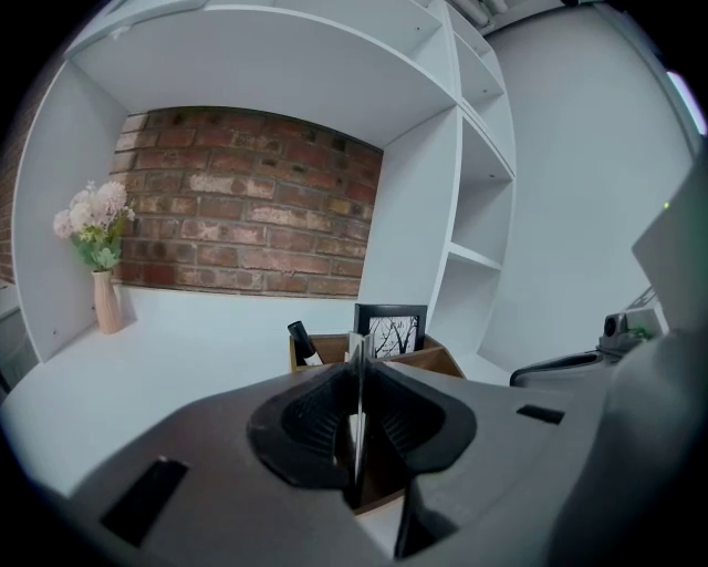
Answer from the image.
(1) What depth does the camera see the container at (431, 360) at, in centimeters?
Solution: That's 20.1 cm.
(2) Please report the distance between the lens and the dark marker at (301, 342). Give it in centimeters.
Solution: 16.2 cm.
(3) Is it the case that the spot at pixel (356, 165) is closer to the camera than the spot at pixel (273, 334)? True or false?
Solution: false
(4) I want to know how far the spot at pixel (375, 275) is from the camera. Give it in centimeters.
Solution: I'd say 38.1 cm.
(5) Are the camera and the spot at pixel (325, 259) more than 80 cm apart? True or false?
Solution: false
(6) Determine the distance from the dark marker at (301, 342) to the container at (431, 360). Give it in centimeters.
Solution: Close to 16.8 cm.
(7) Tell me the distance from the camera to the spot at pixel (408, 135). Give it in centimeters.
Solution: 28.6 cm, roughly.
